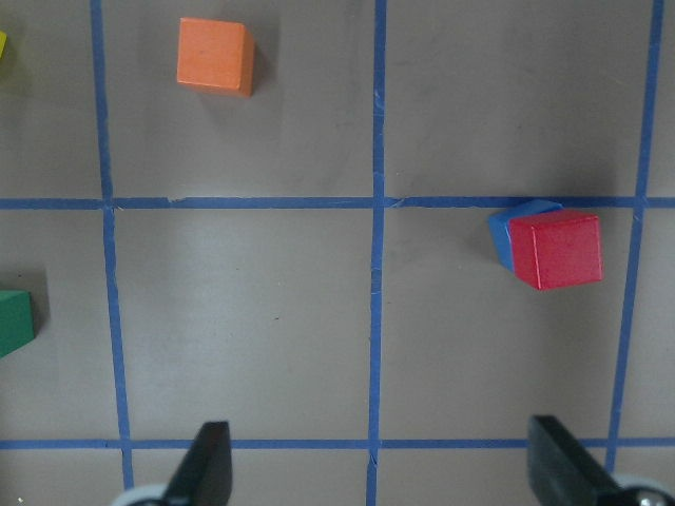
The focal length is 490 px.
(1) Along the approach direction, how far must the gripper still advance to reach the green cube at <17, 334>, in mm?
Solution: 276 mm.
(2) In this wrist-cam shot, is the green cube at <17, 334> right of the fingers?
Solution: Nope.
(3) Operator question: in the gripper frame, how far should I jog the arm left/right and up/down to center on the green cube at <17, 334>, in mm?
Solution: 303 mm to the left; 47 mm down.
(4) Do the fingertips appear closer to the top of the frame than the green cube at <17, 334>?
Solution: Nope.
